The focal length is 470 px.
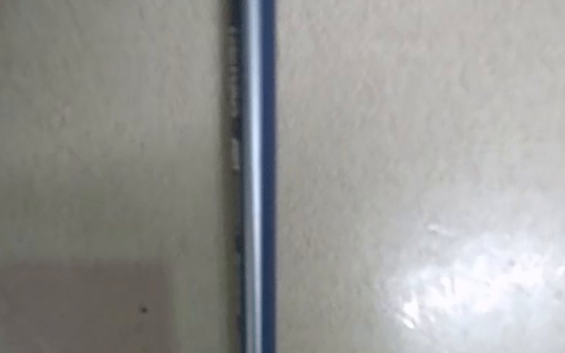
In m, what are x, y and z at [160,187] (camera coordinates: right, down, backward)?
(-0.017, 0.002, -0.066)

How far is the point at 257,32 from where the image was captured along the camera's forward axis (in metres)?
0.062

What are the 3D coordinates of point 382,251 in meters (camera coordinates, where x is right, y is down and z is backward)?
(0.015, 0.011, -0.071)

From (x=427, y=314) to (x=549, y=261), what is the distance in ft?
0.065

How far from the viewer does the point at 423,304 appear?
7.3cm

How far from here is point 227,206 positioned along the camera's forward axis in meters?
0.068

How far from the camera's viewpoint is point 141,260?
0.068 meters

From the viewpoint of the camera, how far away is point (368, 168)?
6.8 centimetres

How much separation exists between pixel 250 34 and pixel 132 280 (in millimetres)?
37

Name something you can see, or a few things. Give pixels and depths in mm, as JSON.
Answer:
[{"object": "dark pencil", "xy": [251, 134], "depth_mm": 65}]

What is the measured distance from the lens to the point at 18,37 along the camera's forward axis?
61 mm

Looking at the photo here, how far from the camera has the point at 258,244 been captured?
6.8cm

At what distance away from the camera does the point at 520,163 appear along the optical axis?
68mm

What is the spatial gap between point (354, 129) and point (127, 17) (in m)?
0.033

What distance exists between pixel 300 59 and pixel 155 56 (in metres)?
0.019
